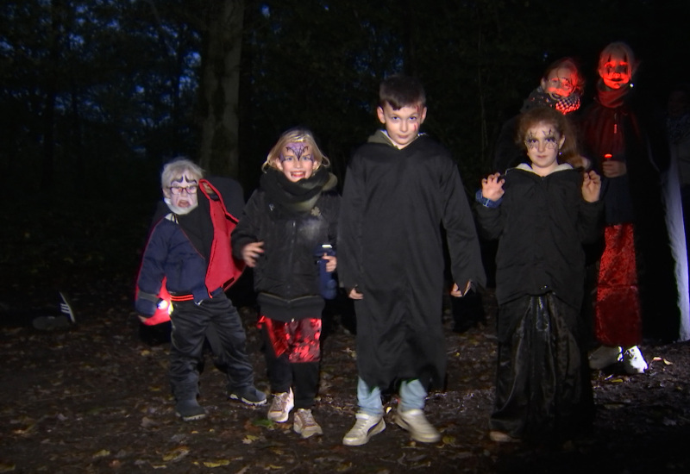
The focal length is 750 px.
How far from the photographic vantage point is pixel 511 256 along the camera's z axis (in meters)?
4.62

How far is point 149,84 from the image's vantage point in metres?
42.4

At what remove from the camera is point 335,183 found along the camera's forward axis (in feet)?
17.1

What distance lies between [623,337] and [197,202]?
11.0 feet

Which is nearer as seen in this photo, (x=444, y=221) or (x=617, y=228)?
(x=444, y=221)

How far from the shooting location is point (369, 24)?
16.8 m

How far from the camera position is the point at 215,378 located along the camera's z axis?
647 centimetres

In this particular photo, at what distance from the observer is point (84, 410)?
5.79m

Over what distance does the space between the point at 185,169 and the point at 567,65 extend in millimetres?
2810

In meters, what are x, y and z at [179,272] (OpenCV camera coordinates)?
(-1.17, 0.25, 5.32)

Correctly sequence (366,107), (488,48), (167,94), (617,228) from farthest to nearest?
(167,94)
(366,107)
(488,48)
(617,228)

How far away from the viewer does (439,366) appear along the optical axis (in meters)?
4.60

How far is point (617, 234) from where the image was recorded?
225 inches

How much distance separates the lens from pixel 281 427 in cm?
515

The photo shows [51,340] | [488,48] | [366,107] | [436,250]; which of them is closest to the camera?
[436,250]

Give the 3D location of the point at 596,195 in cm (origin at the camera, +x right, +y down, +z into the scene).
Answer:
(150, -25, 448)

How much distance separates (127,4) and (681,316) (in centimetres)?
1096

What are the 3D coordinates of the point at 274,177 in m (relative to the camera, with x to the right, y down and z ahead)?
(-0.47, -0.40, 5.02)

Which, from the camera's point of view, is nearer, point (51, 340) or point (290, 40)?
point (51, 340)

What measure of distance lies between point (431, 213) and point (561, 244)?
0.80m

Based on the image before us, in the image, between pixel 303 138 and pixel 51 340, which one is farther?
pixel 51 340

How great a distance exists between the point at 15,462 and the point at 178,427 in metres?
1.07

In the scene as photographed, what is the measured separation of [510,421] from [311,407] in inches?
60.4
